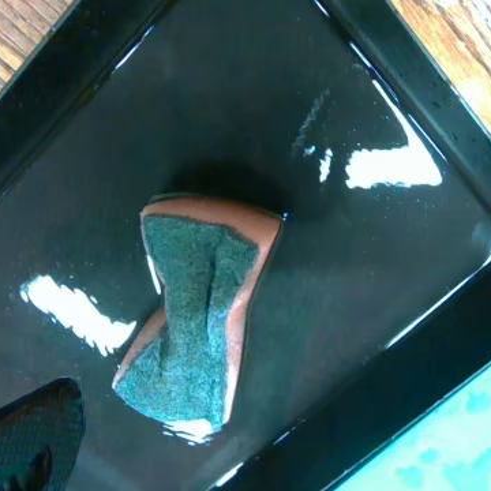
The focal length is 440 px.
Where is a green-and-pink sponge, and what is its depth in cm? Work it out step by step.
Location: (195, 321)
Endpoints: (157, 421), (216, 200)
Span in the image = sqrt((216 - 157)**2 + (421 - 200)**2) = 229 px
Actual span ~ 9.6 cm
Depth = focal length * actual span / span in the image = 440 * 9.6 / 229 = 18.4 cm
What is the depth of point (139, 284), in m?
0.195
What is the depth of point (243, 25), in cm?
16.3
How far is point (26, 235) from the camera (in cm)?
18.3
